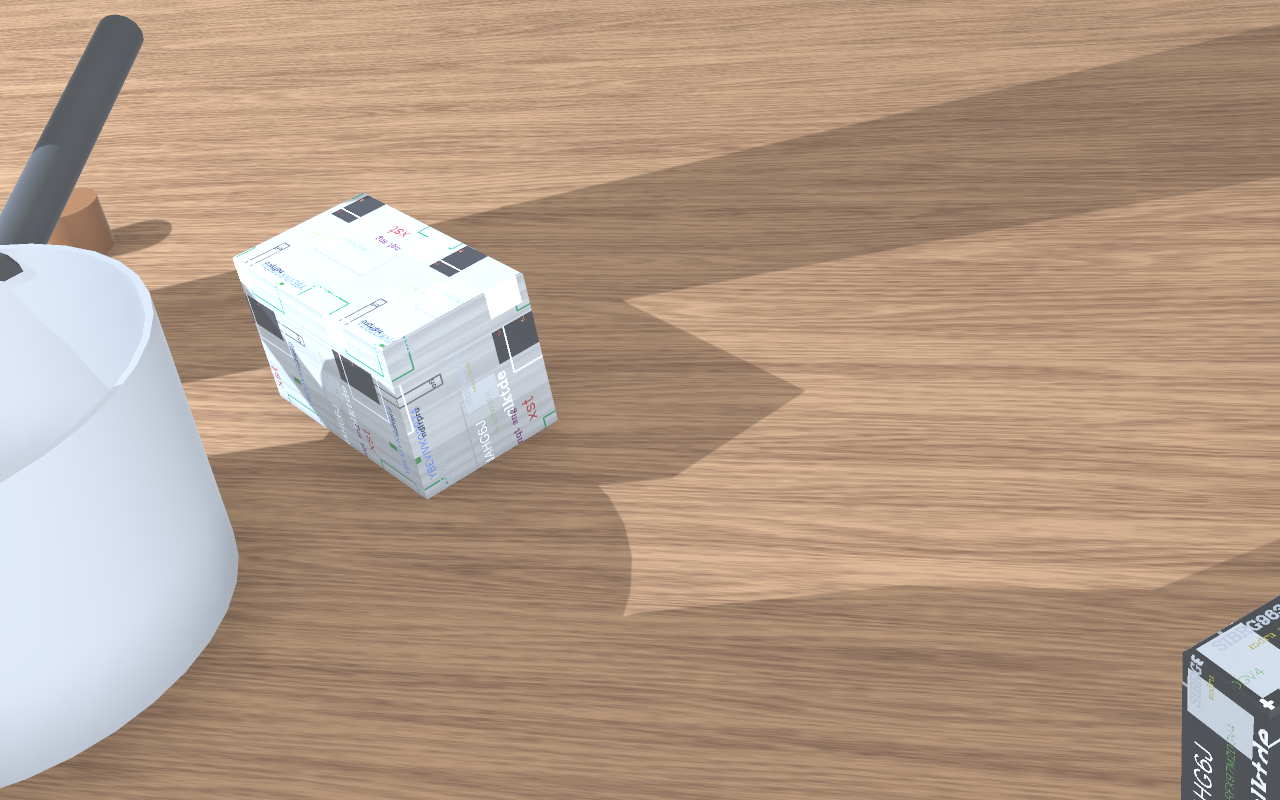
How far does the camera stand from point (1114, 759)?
1.757ft

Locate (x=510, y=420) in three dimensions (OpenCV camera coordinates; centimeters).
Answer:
(-5.4, 0.9, 72.0)

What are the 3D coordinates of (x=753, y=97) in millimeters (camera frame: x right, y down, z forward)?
(63, -169, 967)

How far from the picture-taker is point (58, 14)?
1.28 meters

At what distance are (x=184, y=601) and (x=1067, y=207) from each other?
0.44 metres

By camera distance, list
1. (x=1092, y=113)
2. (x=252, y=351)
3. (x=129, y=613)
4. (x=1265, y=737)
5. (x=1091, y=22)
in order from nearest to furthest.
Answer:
(x=1265, y=737) → (x=129, y=613) → (x=252, y=351) → (x=1092, y=113) → (x=1091, y=22)

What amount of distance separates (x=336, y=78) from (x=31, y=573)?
0.58m

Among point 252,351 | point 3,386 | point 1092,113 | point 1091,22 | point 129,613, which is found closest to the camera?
point 129,613

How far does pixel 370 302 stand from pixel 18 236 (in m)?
0.15

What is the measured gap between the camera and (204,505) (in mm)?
657

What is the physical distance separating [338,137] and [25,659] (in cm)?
49.3

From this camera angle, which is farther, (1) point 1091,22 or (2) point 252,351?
(1) point 1091,22

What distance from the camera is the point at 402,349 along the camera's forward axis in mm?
671

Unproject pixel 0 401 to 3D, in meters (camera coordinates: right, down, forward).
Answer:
(-0.274, 0.001, 0.742)

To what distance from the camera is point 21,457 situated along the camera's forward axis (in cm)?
75.7

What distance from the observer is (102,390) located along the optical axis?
731 mm

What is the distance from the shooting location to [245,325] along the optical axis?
0.85m

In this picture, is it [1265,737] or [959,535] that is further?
[959,535]

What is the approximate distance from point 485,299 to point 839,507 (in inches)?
6.38

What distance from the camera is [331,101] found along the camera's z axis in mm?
1063

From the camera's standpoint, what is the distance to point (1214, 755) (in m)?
0.45

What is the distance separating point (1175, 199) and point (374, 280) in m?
0.37
